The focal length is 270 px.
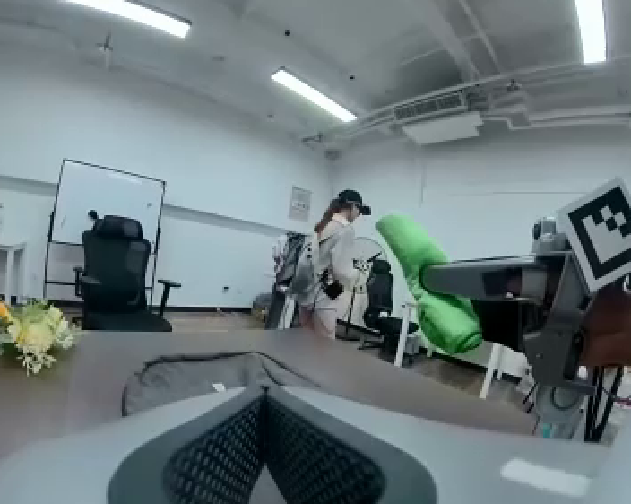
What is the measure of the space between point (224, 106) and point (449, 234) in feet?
11.561

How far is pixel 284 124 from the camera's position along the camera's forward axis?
13.122 feet

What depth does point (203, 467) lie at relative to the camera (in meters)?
0.063

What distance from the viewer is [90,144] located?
2.285 meters

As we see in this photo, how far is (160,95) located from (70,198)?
1.725 metres

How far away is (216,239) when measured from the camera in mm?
3585

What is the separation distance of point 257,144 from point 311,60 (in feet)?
4.907

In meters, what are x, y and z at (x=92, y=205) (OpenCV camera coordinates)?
(-2.329, -0.520, 2.246)

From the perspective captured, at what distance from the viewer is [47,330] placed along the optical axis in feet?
1.178

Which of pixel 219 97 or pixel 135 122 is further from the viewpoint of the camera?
pixel 219 97

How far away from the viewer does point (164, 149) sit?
2.920 m

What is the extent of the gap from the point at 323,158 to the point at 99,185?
147.87 inches

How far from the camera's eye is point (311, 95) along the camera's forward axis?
8.985 feet

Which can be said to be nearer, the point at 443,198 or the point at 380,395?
the point at 380,395

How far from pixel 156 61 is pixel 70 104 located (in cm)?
113.9

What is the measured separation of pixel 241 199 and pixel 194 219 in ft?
2.518

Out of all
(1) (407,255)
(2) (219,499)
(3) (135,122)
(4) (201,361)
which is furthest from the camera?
(3) (135,122)

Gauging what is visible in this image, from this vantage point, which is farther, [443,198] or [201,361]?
[443,198]

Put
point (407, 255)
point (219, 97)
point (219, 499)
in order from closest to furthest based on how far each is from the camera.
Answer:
point (219, 499), point (407, 255), point (219, 97)

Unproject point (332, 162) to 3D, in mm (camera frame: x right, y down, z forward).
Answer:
(351, -1701, 5082)

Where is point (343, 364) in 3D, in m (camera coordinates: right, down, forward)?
(0.081, 0.301, 0.701)

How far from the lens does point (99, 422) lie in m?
0.257

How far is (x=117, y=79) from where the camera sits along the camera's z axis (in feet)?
7.859
